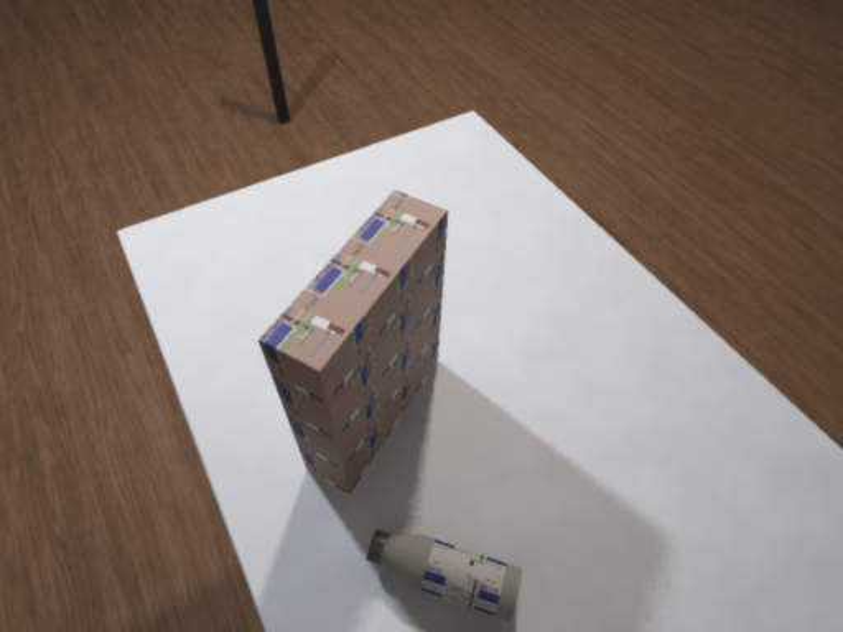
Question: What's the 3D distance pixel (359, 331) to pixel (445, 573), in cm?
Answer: 24 centimetres

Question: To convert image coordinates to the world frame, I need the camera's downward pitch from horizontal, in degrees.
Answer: 53 degrees

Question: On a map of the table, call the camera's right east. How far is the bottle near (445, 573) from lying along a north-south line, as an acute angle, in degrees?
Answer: 73 degrees

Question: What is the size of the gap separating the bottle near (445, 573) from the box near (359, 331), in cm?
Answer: 5 centimetres

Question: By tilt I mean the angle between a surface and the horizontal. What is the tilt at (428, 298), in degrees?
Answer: 90 degrees

